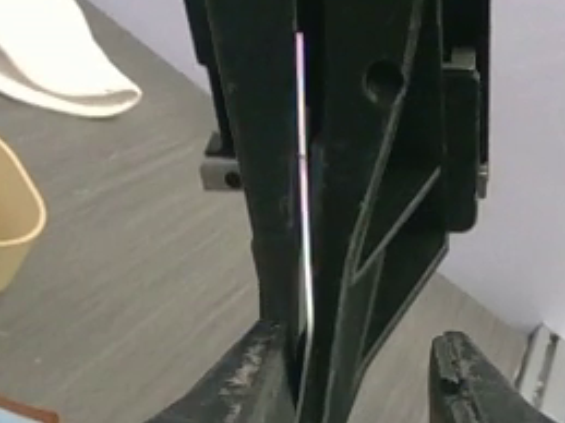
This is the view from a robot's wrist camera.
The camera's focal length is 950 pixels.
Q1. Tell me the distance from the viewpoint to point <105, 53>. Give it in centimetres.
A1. It's roughly 75.0 centimetres from the lens.

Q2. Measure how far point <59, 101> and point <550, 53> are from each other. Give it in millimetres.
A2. Roughly 360 millimetres.

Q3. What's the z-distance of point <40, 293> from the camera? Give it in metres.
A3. Maybe 0.478 metres.

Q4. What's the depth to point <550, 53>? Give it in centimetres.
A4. Depth: 70.6 centimetres.

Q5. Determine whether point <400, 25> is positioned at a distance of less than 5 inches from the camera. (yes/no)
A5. No

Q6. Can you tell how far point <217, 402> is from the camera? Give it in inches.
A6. Maybe 4.3 inches.

